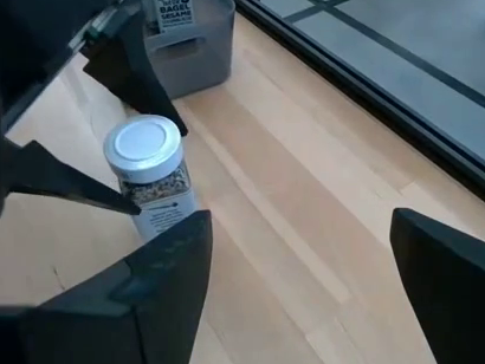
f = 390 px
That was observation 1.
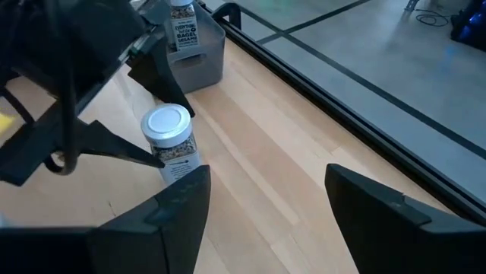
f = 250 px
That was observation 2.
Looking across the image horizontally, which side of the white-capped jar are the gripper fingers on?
right
